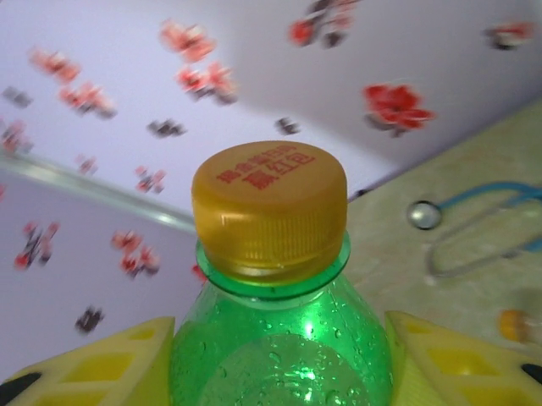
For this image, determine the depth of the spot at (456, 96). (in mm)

Depth: 457 mm.

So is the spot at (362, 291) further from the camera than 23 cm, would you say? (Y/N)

Y

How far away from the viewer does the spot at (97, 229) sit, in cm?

Roughly 81.2 cm.

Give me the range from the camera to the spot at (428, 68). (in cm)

It's 43.1 cm away.

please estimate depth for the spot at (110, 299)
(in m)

About 0.770 m from the camera.

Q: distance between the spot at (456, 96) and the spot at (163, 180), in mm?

I get 619 mm.

